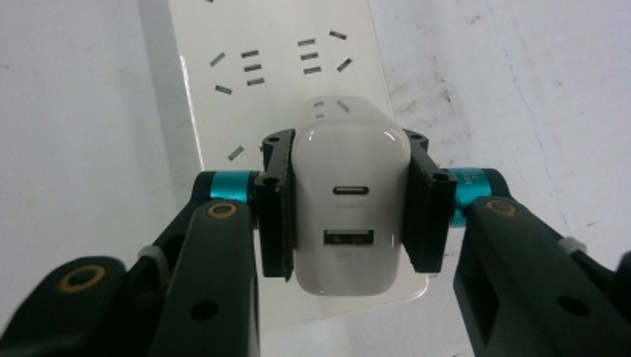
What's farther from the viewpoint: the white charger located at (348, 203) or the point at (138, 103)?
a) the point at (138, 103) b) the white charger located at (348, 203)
a

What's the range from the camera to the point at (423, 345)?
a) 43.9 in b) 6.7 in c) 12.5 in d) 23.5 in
b

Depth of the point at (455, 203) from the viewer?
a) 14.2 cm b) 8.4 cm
b

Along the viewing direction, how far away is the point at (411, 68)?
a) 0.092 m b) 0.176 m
b

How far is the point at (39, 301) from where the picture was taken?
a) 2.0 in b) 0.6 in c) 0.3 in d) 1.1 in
a

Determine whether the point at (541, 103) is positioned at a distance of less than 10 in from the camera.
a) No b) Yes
b

